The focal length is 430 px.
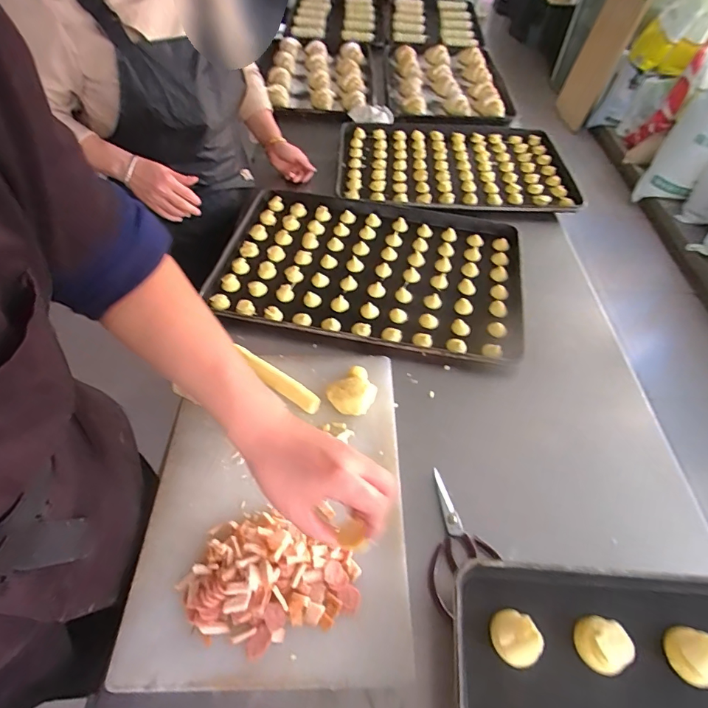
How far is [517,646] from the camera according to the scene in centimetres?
43.7

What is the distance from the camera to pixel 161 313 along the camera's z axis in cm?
39.8

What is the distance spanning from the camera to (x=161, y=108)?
793mm

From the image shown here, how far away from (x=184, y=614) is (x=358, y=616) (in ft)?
0.658

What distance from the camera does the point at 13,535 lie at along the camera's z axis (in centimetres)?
28.0

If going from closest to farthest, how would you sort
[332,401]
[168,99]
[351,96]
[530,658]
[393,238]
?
[530,658]
[332,401]
[168,99]
[393,238]
[351,96]

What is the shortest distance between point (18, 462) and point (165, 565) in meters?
0.342

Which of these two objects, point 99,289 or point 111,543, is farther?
point 111,543

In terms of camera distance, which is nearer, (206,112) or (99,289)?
(99,289)

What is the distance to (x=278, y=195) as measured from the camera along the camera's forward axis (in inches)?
39.66

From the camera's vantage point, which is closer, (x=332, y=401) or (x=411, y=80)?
(x=332, y=401)

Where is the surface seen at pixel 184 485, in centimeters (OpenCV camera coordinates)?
(-23.3, 18.0, 59.0)

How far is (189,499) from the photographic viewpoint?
57.8cm

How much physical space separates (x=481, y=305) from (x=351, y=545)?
0.571m

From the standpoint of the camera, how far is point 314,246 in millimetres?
945

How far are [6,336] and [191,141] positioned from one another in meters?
0.747

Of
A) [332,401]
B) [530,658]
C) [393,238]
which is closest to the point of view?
[530,658]

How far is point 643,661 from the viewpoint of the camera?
45.1 centimetres

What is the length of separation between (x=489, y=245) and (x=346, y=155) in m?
0.525

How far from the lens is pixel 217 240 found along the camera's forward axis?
1002 mm

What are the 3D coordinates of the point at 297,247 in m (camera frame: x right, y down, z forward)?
(-0.124, -0.234, 0.946)

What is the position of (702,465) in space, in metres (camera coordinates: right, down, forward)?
(1.585, 0.508, 1.957)

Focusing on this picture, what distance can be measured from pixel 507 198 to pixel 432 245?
312 mm
